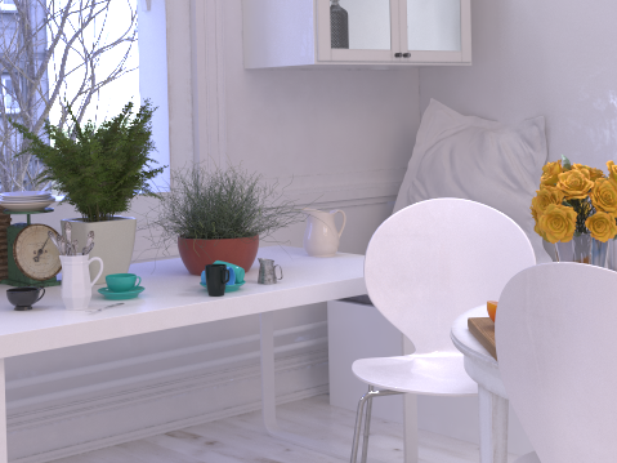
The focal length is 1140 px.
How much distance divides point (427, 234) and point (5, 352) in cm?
113

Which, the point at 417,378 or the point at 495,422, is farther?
the point at 417,378

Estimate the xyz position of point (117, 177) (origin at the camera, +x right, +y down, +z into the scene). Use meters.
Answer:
(-0.53, -0.15, 3.18)

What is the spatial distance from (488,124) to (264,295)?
1856mm

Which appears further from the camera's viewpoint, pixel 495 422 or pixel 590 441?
pixel 495 422

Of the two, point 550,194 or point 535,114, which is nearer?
point 550,194

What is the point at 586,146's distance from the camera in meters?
4.20

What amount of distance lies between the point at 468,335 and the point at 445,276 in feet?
2.37

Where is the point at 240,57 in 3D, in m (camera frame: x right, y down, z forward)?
(-0.25, -0.63, 4.13)

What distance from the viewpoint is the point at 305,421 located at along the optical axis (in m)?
4.05

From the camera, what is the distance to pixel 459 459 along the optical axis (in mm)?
3593

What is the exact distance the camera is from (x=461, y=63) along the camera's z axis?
4.36 m

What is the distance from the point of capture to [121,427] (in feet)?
12.7

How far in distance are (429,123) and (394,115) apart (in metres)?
0.20

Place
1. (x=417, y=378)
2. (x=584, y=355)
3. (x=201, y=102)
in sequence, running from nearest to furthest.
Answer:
1. (x=584, y=355)
2. (x=417, y=378)
3. (x=201, y=102)

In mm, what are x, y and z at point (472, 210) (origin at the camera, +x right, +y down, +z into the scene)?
(427, -56, 3006)

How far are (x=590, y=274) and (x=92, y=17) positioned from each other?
396 cm

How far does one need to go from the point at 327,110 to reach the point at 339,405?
1120mm

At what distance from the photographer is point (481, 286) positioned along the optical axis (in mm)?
3007

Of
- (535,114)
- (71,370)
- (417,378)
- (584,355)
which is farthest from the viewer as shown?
(535,114)

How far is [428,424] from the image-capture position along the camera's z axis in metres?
3.90

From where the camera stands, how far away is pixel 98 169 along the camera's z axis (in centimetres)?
306

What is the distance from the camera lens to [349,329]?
4.14m
